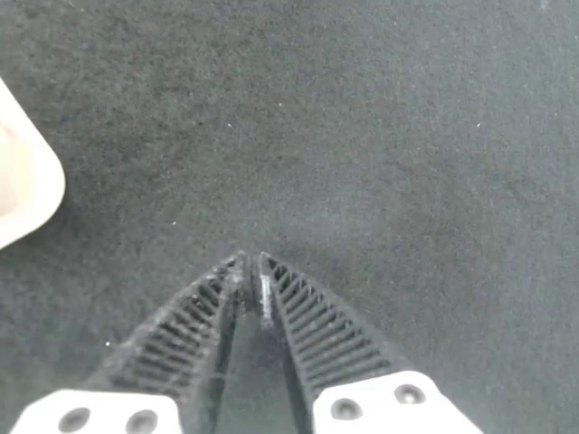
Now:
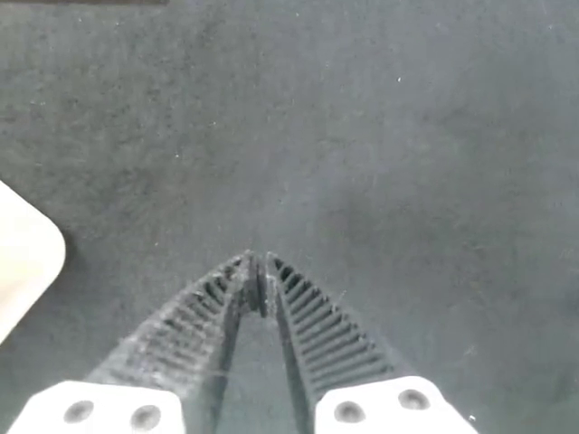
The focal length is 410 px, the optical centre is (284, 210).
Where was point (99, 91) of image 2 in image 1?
[158, 25]
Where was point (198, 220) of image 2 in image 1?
[231, 210]
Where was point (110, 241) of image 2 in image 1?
[117, 203]
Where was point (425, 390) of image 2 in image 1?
on the gripper
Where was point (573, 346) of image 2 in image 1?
out of view
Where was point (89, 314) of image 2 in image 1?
[59, 286]
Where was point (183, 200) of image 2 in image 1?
[220, 181]
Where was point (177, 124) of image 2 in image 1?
[238, 94]
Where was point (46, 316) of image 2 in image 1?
[0, 273]
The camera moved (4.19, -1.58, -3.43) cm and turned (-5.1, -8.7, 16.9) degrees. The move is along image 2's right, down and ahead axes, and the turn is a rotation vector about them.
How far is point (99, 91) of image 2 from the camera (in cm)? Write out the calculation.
Match in image 1: (158, 25)
Lens distortion: small
Without the rotation = (158, 25) rotated by (5.1, 8.7, -16.9) degrees = (166, 25)
Shift in x = 166 - 99 = 67 px
Pixels from centre = 166 - 284 = -118 px
Depth = (focal length * move right - pixels from centre * move ahead) / shift = (410 * 4.19 - (-118) * (-3.43)) / 67 = (1717.9 - 404.74) / 67 = 1313.16 / 67 = 19.6 cm
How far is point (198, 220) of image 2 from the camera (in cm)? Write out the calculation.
Match in image 1: (231, 210)
Lens distortion: small
Without the rotation = (231, 210) rotated by (5.1, 8.7, -16.9) degrees = (290, 180)
Shift in x = 290 - 198 = 92 px
Pixels from centre = 290 - 284 = 6 px
Depth = (focal length * move right - pixels from centre * move ahead) / shift = (410 * 4.19 - 6 * (-3.43)) / 92 = (1717.9 - (-20.58)) / 92 = 1738.48 / 92 = 18.9 cm
